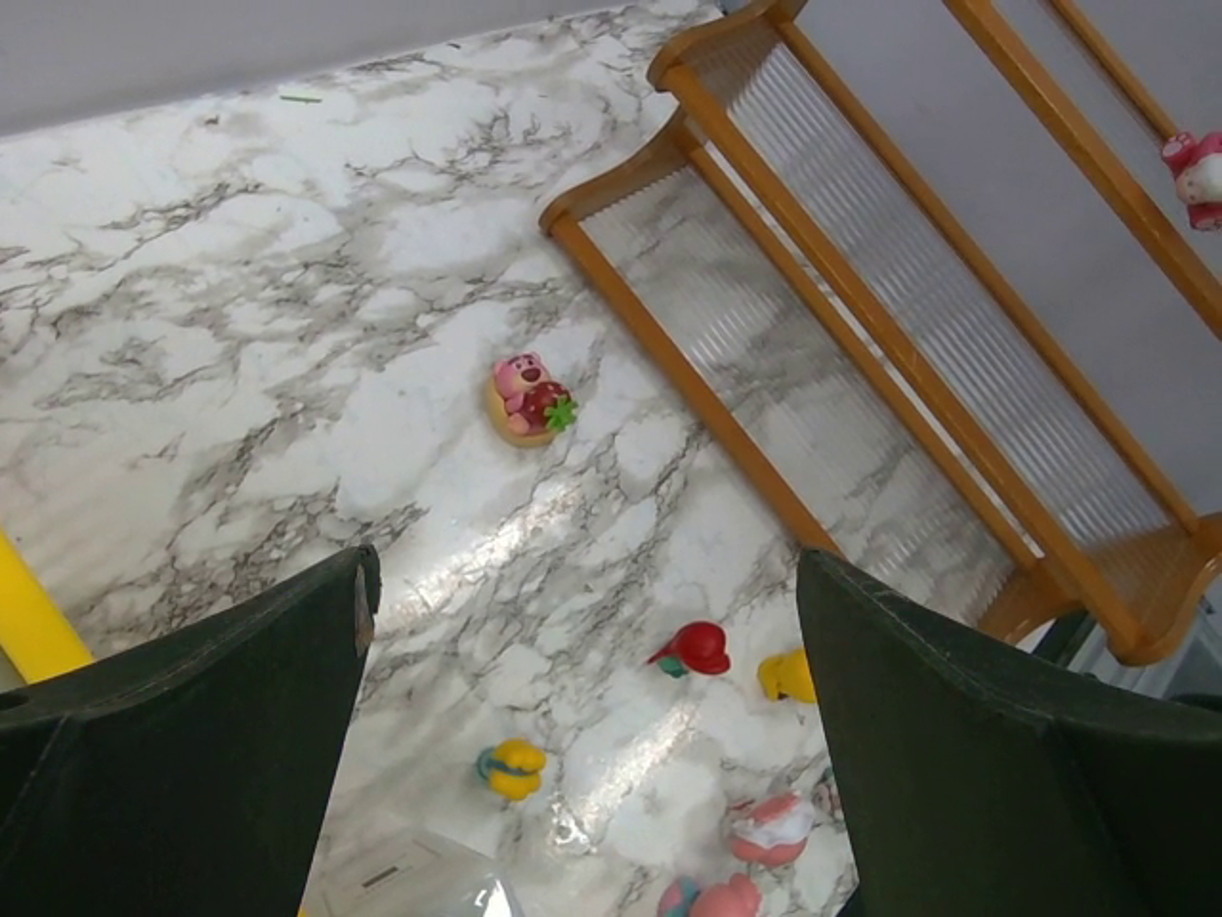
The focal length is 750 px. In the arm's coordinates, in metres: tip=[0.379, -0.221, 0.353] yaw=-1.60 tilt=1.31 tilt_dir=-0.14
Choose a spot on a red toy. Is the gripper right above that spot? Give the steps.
Red toy: at (697, 648)
Spot straight below the gripper: (385, 713)
Gap right in the image ≈ 0.182 m
Gap up in the image ≈ 0.042 m
Image right, in the arm's axes = (cos(yaw), sin(yaw)) = (cos(-1.60), sin(-1.60)) = (-0.029, -1.000)
Image up, in the arm's axes = (-sin(yaw), cos(yaw)) = (1.000, -0.029)
Move = gap right · image right + gap up · image up = 0.182 · (-0.029, -1.000) + 0.042 · (1.000, -0.029) = (0.037, -0.183) m
Goal = tip + move = (0.379, -0.221) + (0.037, -0.183) = (0.416, -0.404) m
Length of the move = √(0.037² + (-0.183)²) = 0.187 m
Lined up (within 0.02 m)? 0.187 ≥ 0.02, so no
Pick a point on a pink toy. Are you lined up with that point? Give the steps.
Pink toy: at (1194, 161)
Spot straight below the gripper: (385, 713)
Gap right in the image ≈ 0.315 m
Gap up in the image ≈ 0.238 m
Image right, in the arm's axes = (cos(yaw), sin(yaw)) = (cos(-1.60), sin(-1.60)) = (-0.029, -1.000)
Image up, in the arm's axes = (-sin(yaw), cos(yaw)) = (1.000, -0.029)
Move = gap right · image right + gap up · image up = 0.315 · (-0.029, -1.000) + 0.238 · (1.000, -0.029) = (0.229, -0.322) m
Goal = tip + move = (0.379, -0.221) + (0.229, -0.322) = (0.608, -0.543) m
Length of the move = √(0.229² + (-0.322)²) = 0.395 m
Lined up (within 0.02 m)? 0.395 ≥ 0.02, so no
